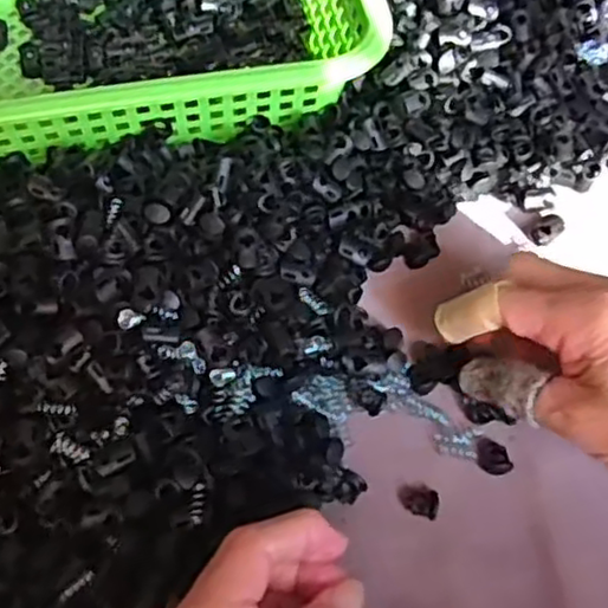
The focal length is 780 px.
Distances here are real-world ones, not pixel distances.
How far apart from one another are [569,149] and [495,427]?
18.1 centimetres

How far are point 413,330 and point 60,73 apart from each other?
275 mm

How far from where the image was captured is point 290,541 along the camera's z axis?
11.79 inches

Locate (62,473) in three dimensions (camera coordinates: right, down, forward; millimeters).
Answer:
(-107, 74, 340)

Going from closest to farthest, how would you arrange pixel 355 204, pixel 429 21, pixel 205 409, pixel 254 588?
pixel 254 588, pixel 205 409, pixel 355 204, pixel 429 21

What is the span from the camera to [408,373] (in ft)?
1.293

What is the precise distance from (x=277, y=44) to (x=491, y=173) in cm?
15.9

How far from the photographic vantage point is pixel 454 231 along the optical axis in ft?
1.466

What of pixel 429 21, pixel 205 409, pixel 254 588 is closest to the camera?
pixel 254 588

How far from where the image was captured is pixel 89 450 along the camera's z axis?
0.347m

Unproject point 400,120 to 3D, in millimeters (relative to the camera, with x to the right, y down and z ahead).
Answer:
(54, -105, 444)

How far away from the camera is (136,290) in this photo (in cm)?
35.0

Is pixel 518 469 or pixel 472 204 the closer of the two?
pixel 518 469

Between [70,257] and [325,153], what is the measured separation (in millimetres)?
148

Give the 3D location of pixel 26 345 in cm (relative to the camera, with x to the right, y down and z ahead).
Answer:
(-12.1, 1.8, 33.2)

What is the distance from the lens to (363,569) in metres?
0.352

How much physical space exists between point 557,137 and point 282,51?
17.6cm

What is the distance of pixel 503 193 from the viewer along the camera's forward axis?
0.460 meters

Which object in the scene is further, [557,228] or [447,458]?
[557,228]

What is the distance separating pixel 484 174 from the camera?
1.471ft

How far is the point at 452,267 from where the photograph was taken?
43.4cm

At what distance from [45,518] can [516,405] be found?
20.7 centimetres

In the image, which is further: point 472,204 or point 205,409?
point 472,204
